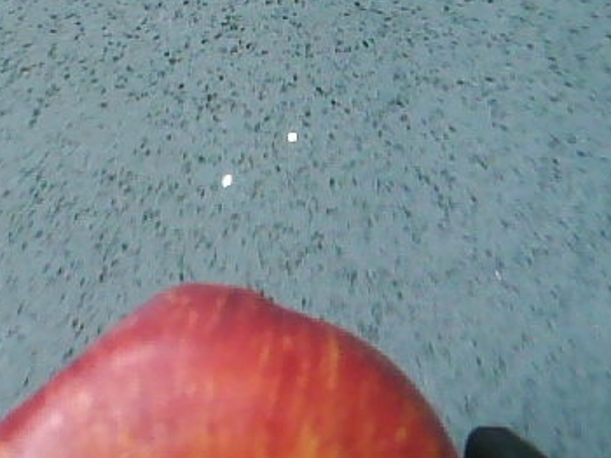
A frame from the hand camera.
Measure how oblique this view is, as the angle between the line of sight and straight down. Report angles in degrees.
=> about 22 deg
